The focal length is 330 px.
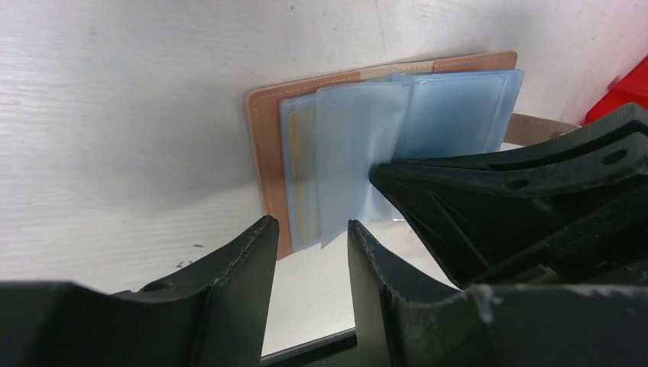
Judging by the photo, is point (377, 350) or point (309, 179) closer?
point (377, 350)

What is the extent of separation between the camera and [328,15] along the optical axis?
144mm

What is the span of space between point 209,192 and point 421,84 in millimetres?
121

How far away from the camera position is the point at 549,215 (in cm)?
13.0

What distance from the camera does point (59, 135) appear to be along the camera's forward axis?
0.121 metres

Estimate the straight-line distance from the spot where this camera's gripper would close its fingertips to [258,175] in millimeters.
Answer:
40

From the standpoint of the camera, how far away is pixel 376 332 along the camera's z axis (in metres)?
0.067

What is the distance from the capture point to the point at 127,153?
0.135m

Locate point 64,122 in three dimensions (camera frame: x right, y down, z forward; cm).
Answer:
(-9.5, -2.4, 12.0)

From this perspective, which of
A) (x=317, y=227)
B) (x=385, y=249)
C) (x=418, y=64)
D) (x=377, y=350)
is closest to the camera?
(x=377, y=350)

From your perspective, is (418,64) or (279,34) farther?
(418,64)

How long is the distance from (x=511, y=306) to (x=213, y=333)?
0.057m

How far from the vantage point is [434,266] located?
1.019 feet

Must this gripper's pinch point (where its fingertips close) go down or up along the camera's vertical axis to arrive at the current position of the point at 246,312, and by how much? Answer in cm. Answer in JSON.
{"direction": "down", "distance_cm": 1.8}

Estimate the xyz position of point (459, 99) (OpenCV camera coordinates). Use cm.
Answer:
(7.6, -4.9, 18.3)

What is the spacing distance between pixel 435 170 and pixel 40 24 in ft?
0.548

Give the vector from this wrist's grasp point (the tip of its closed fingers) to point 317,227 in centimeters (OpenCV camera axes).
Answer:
(0.2, 0.7, 5.2)

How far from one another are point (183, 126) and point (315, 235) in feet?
0.333

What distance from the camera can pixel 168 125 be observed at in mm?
137

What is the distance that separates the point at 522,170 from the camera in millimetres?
144

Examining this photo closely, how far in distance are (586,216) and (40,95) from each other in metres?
0.198

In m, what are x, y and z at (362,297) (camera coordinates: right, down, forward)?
(0.011, 0.030, 0.090)

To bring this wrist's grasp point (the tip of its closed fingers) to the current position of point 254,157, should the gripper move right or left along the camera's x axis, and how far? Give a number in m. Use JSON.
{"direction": "left", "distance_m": 0.028}

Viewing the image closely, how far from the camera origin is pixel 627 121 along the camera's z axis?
12.7 cm

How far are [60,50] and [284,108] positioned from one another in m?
0.083

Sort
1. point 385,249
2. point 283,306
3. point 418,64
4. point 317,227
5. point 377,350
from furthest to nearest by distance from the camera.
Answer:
point 283,306 > point 317,227 > point 418,64 > point 385,249 > point 377,350

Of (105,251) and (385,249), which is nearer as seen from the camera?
(385,249)
